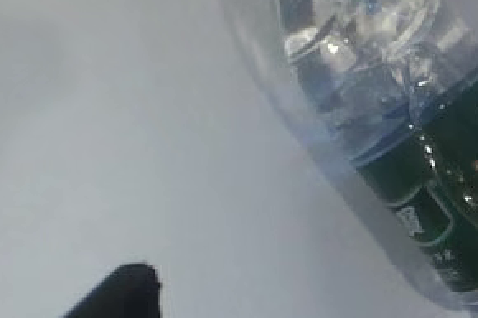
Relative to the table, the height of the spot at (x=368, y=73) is 51 mm.
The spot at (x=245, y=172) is 0 mm above the table.
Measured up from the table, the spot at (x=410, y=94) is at 54 mm.
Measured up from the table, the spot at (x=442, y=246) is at 44 mm.
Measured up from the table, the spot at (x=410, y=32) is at 53 mm.
